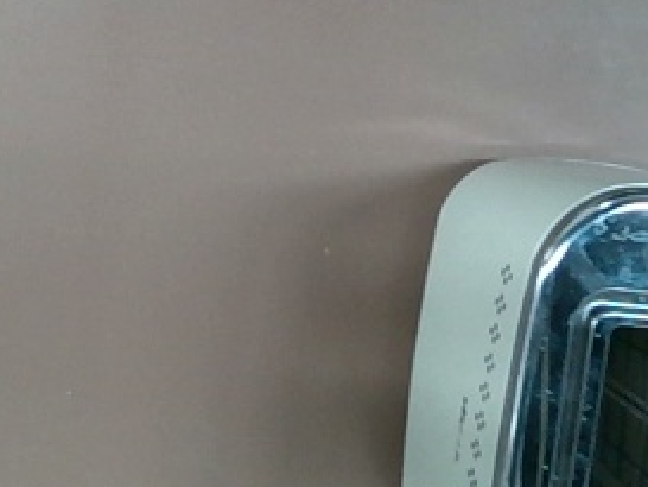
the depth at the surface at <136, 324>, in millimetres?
541 millimetres

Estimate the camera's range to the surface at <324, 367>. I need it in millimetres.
560 millimetres

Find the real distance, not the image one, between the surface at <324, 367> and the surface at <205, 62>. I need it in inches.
7.6 inches

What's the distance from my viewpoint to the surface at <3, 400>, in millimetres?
537 millimetres

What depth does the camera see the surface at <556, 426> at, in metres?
0.387 metres

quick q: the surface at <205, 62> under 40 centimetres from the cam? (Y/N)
N

